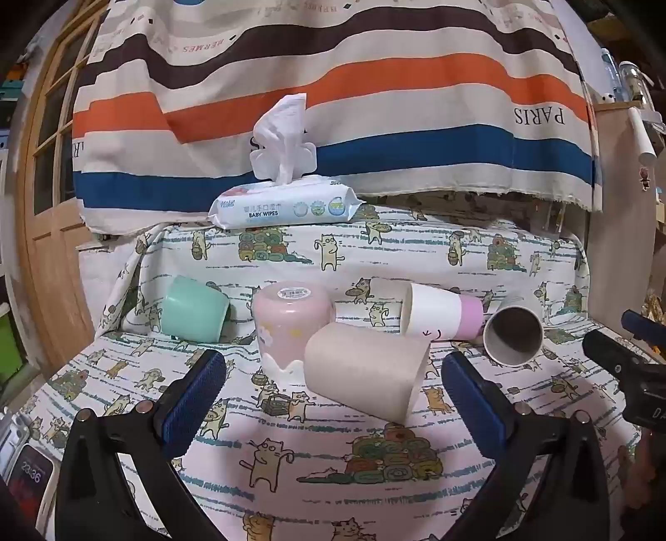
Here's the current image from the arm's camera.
Prompt: what is distance of pixel (290, 336) to the camera
Response: approximately 23.7 cm

Prompt: Find the depth of pixel (242, 239).
Response: approximately 35.7 cm

Prompt: How far off is pixel (177, 270) from whoever took this picture?
Response: approximately 36.4 cm

Prompt: Estimate the distance from the camera to pixel (411, 374).
Response: approximately 17.6 cm

Prompt: How far is pixel (288, 442) from where the picture was taken?
Response: approximately 18.0 cm

Prompt: how far between pixel (290, 336) and pixel (177, 270)
Response: approximately 25.7 cm

Prompt: what depth is pixel (212, 286) at
Response: approximately 37.8 cm

Prompt: What distance separates pixel (212, 286) from pixel (288, 442)?
Response: approximately 28.1 cm

